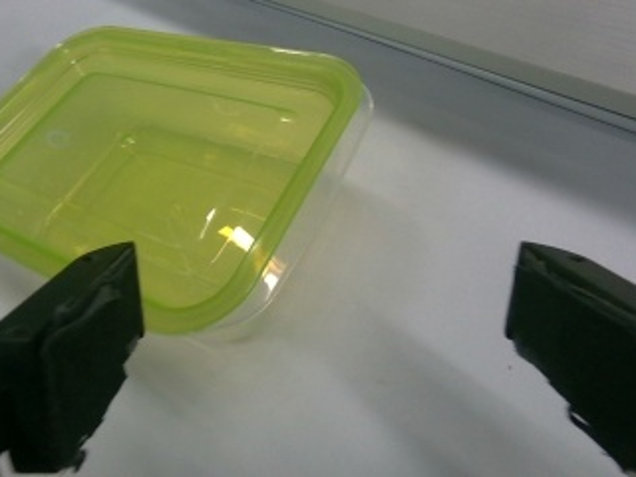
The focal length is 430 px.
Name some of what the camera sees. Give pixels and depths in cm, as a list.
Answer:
- white tabletop [424, 328]: 14.9 cm
- green container [156, 179]: 19.7 cm

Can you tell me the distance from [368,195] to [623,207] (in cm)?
9.0

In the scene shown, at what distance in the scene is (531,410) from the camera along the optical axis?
132 millimetres

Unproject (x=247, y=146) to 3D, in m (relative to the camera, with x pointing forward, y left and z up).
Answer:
(0.196, 0.033, 0.042)

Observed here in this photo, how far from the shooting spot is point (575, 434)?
5.03 inches

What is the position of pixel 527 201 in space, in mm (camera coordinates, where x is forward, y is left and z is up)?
(168, -78, 14)

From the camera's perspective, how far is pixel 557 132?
182 millimetres

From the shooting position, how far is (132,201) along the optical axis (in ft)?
0.632

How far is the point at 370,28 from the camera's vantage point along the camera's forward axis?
0.733ft

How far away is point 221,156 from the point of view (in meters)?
0.197

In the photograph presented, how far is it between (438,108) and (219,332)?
136mm

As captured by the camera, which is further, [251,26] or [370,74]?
[251,26]

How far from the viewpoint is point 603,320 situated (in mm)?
72

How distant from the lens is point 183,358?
0.514 ft

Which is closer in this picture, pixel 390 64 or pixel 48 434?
pixel 48 434

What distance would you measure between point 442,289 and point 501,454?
53mm

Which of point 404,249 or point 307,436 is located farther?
point 404,249

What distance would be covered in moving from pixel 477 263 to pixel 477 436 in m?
0.058
